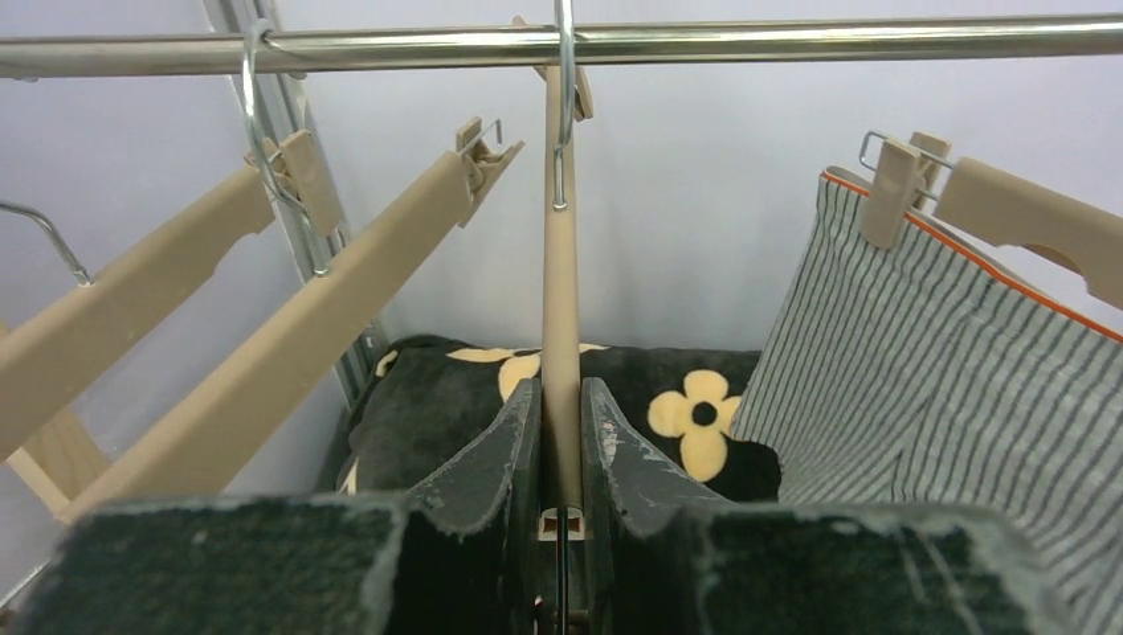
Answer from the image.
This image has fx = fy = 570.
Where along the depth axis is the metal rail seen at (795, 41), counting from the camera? Close to 0.150 metres.
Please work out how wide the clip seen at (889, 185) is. 0.018 metres, roughly.
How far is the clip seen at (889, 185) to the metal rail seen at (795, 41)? roughly 0.124 metres
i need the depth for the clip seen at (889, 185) Around 0.245 metres.
